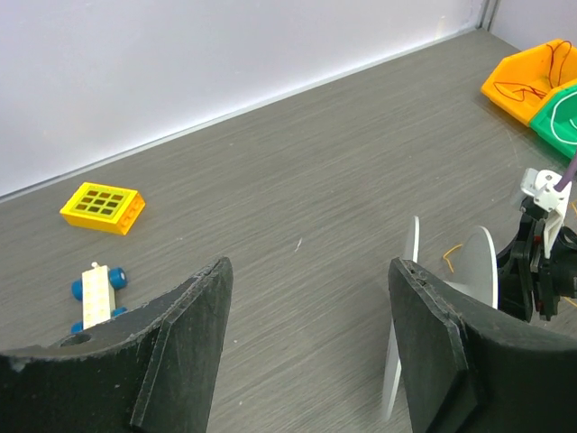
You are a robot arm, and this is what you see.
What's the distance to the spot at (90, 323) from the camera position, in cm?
49 centimeters, roughly.
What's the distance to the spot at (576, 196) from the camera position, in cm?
57 centimeters, roughly.
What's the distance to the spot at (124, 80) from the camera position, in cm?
66 centimeters, roughly.
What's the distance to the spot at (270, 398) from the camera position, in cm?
44 centimeters, roughly.
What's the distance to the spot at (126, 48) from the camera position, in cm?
63 centimeters, roughly.
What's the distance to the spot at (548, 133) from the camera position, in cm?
61 centimeters, roughly.
